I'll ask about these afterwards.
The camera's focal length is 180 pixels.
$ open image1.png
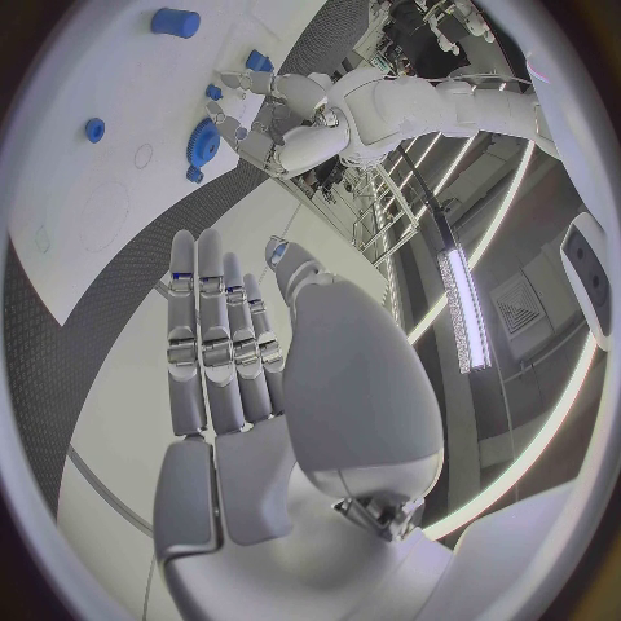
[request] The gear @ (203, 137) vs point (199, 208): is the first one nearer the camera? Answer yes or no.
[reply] Yes
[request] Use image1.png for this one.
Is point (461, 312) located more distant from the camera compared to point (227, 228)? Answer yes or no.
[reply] No
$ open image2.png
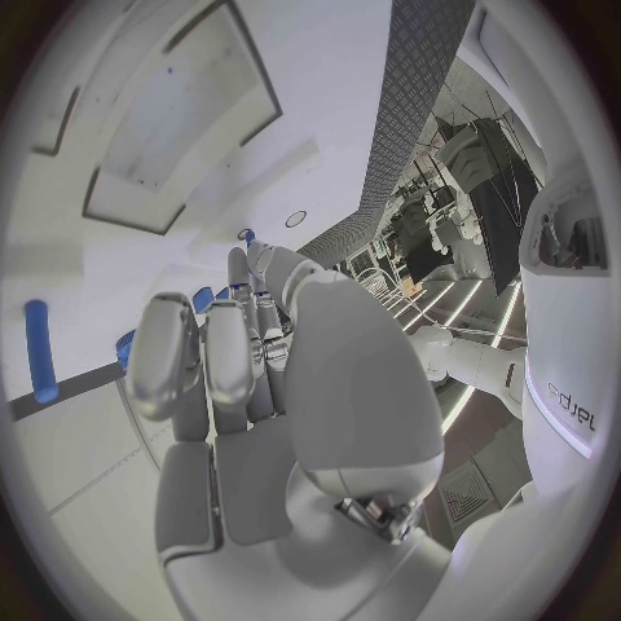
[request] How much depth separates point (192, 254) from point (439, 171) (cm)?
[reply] 148.4 centimeters
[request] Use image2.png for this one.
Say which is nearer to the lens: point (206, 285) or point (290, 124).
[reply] Point (290, 124)
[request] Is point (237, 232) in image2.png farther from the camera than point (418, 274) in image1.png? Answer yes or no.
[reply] No
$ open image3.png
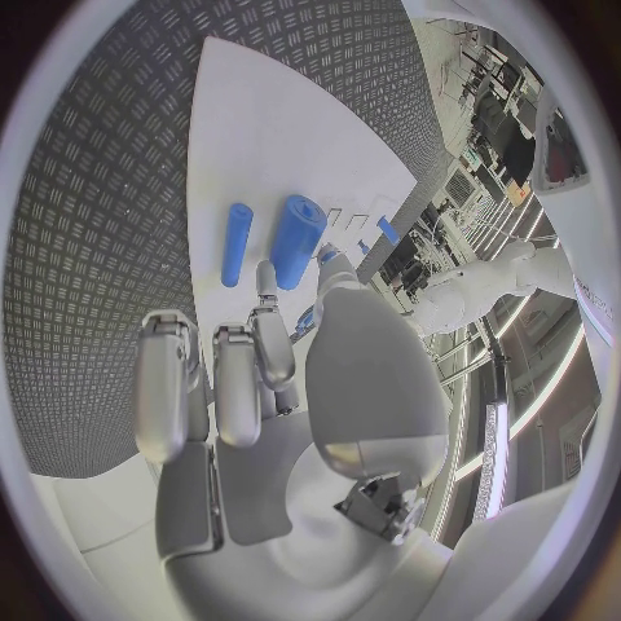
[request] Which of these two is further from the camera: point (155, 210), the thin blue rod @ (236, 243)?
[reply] The thin blue rod @ (236, 243)
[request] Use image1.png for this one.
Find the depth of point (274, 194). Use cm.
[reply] 101.3 centimeters
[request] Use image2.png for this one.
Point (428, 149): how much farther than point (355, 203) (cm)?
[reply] 121.9 centimeters
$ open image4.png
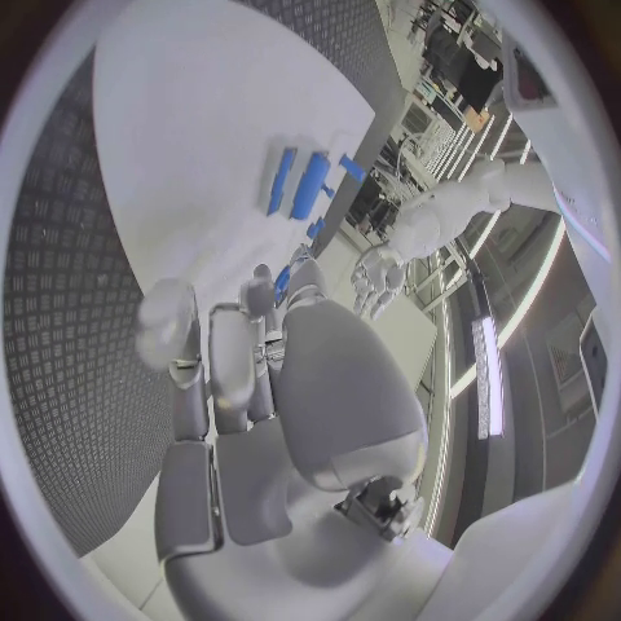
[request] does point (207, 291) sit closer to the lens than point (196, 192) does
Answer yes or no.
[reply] No
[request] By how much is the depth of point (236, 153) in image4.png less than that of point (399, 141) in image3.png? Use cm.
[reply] 6.3 centimeters
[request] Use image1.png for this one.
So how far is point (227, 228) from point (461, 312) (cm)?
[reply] 115.3 centimeters
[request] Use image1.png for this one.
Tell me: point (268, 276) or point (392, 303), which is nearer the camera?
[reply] Point (268, 276)
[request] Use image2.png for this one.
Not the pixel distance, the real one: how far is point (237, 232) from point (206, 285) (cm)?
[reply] 7.3 centimeters
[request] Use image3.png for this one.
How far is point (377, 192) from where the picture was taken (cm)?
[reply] 20.2 centimeters
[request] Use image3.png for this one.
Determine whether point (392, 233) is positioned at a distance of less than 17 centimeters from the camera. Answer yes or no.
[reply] No
